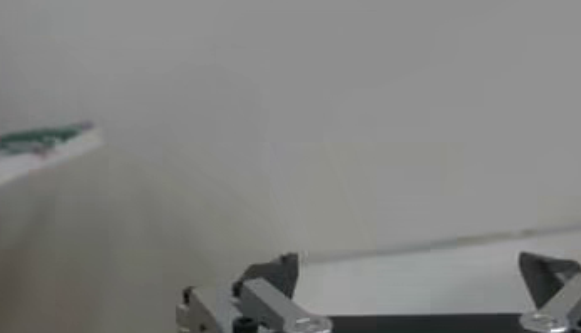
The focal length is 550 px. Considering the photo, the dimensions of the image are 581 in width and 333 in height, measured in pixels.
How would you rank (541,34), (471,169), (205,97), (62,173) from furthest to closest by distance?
1. (62,173)
2. (205,97)
3. (471,169)
4. (541,34)

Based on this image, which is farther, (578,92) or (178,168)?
(178,168)

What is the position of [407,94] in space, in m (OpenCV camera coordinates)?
(0.135, -0.082, 0.616)

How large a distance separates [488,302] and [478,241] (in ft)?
0.456

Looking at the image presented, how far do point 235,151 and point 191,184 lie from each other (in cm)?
7.0

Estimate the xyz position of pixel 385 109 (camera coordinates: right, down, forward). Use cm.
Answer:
(11.1, -6.6, 62.6)

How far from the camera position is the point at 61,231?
29.47 inches

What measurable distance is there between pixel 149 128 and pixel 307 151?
0.191m

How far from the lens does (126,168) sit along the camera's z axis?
2.329 feet

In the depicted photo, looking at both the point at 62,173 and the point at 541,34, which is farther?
the point at 62,173

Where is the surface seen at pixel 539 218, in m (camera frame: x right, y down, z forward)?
(0.295, 0.063, 0.619)

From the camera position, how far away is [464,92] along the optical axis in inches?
23.70

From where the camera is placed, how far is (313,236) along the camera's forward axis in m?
0.683

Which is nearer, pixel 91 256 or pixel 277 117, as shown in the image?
pixel 277 117

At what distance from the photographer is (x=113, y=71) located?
683mm

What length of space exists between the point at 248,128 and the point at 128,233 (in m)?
0.208

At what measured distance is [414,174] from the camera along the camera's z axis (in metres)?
0.638

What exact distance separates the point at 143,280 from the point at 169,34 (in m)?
0.311

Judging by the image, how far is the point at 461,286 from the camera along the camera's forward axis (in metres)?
0.546

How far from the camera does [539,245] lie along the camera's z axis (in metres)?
0.589

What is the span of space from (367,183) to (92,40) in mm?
362

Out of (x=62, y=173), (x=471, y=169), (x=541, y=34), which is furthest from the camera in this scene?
(x=62, y=173)

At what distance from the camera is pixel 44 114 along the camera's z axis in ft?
2.343
